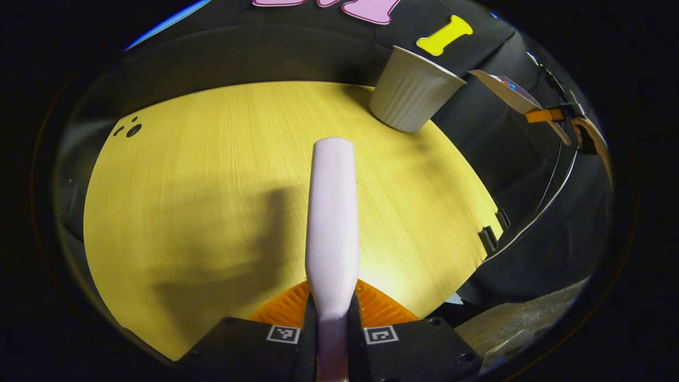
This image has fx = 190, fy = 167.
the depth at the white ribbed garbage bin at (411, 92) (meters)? Roughly 0.338 meters
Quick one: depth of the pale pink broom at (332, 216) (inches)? Roughly 4.5 inches
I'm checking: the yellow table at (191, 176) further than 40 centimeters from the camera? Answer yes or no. No
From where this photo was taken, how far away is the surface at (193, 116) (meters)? Roughly 0.270 meters
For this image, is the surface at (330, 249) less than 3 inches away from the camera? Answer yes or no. No
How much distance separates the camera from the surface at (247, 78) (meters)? Roughly 0.348 meters
